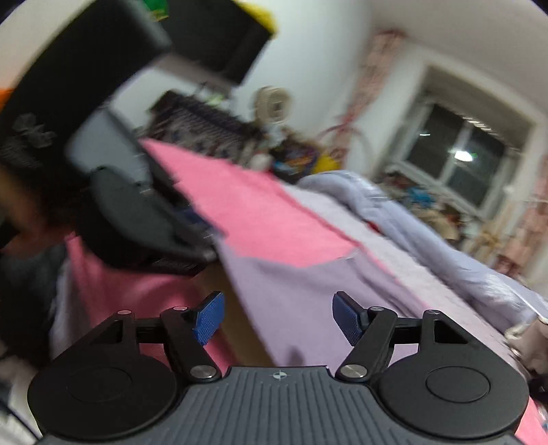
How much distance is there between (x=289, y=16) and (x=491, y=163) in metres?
2.918

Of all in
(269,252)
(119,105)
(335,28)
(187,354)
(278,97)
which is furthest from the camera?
(335,28)

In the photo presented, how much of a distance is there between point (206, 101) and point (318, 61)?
4.371 feet

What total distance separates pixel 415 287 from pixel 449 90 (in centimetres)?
300.1

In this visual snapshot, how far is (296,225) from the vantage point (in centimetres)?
55.5

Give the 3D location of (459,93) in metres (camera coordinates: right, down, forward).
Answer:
(2.152, -1.728, 2.163)

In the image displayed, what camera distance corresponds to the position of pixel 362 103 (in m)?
2.381

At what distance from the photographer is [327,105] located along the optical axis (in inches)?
99.94

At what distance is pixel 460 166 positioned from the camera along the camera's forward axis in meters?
2.622

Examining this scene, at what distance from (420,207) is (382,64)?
1.747m

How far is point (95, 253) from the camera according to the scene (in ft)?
0.266

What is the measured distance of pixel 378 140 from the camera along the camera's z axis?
2.464 metres

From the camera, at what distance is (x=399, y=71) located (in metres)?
2.204

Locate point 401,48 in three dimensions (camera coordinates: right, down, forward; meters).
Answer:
(1.412, -2.194, 2.127)

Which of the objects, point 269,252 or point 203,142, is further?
point 203,142

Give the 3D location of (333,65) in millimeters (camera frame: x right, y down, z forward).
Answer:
(537, -1757, 2157)

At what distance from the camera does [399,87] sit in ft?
7.360

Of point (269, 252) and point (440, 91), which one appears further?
point (440, 91)

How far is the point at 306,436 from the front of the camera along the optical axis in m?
0.037

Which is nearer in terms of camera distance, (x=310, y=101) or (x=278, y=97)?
(x=278, y=97)

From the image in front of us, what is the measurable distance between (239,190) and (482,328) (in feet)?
3.264

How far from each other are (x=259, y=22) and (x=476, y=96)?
248.5cm

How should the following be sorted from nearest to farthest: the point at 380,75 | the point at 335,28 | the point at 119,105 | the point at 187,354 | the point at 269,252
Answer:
the point at 187,354
the point at 269,252
the point at 119,105
the point at 335,28
the point at 380,75
